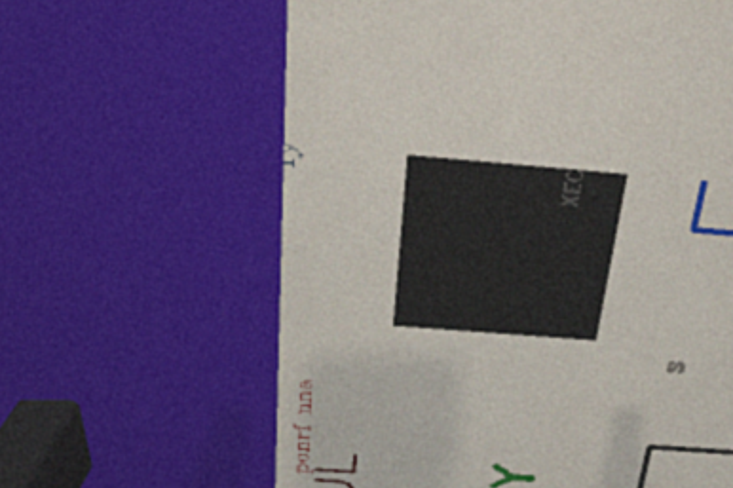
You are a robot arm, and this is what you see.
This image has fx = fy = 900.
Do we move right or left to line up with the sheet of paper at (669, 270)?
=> right
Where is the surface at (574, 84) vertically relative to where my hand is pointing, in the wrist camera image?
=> 0.003 m up
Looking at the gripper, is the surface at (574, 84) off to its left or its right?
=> right
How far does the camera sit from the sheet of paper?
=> 0.201 m
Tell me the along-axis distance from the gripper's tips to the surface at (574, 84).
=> 0.097 m
